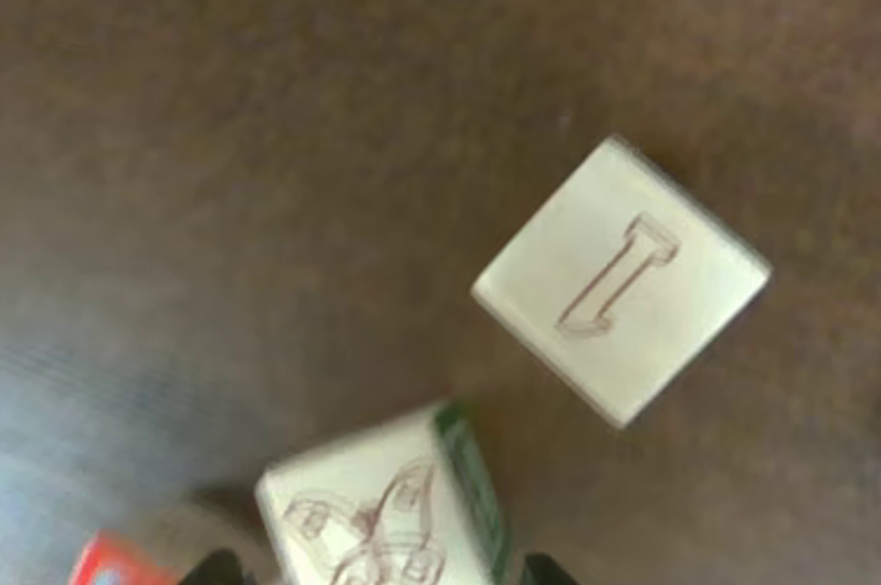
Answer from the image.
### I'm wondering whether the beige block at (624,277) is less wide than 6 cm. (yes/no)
yes

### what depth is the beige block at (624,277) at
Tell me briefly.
The depth of the beige block at (624,277) is 11.1 cm.

